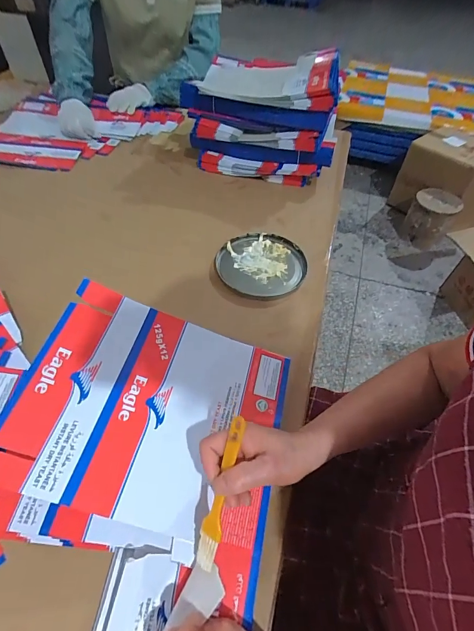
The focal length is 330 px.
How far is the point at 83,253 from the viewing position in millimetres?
950

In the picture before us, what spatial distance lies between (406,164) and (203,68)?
57.25 inches

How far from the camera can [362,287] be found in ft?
5.299

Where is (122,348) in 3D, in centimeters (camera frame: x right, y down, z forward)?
(-14.1, 4.1, 40.9)

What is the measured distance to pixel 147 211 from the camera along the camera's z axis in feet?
2.553

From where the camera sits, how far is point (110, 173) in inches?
31.66

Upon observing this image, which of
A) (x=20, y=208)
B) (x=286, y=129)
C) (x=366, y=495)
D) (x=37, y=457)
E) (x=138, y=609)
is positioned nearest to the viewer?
(x=138, y=609)

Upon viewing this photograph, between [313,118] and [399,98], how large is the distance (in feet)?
6.873

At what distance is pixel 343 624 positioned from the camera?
37.0 cm

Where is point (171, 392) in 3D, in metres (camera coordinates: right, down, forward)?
(-0.079, 0.093, 0.401)

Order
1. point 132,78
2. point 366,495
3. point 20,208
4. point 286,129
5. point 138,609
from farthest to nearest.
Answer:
point 132,78, point 20,208, point 286,129, point 366,495, point 138,609

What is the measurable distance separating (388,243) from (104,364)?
71.51 inches

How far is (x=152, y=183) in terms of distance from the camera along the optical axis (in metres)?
0.812

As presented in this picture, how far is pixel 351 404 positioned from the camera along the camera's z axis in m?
0.373

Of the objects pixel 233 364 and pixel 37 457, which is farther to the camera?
pixel 233 364

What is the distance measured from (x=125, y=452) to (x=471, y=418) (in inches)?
12.49

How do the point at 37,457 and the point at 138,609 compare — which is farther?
the point at 37,457

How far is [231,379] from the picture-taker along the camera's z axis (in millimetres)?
429

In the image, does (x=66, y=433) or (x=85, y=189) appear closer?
(x=66, y=433)

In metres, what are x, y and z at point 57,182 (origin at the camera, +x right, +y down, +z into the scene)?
(-0.433, -0.319, 0.799)

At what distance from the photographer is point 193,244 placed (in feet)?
2.834

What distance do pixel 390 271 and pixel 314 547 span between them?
1.514 meters

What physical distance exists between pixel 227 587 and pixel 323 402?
0.907ft
